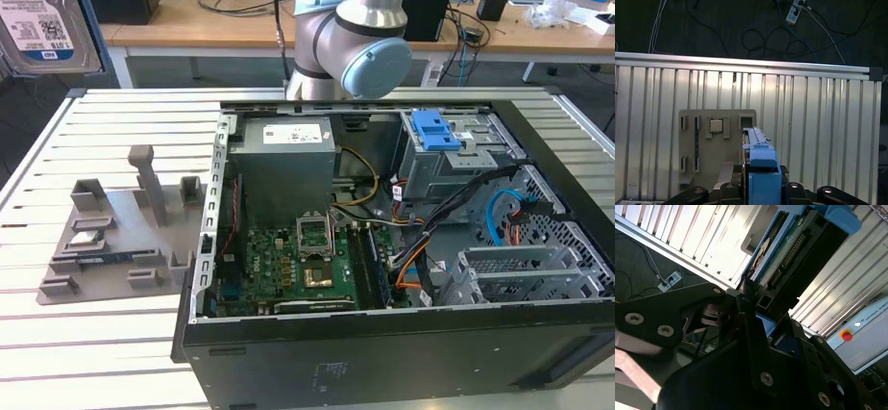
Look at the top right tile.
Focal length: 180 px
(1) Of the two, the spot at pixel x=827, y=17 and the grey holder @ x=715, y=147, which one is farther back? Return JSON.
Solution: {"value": "spot at pixel x=827, y=17"}
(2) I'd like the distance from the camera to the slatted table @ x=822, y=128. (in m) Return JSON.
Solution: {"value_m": 0.515}
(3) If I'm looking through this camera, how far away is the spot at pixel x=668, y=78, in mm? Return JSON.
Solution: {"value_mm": 493}
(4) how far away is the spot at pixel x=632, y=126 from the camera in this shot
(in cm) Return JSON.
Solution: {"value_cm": 48.3}
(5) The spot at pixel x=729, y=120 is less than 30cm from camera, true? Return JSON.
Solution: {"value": false}
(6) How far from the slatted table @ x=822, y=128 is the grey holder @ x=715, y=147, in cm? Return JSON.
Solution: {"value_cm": 29.9}
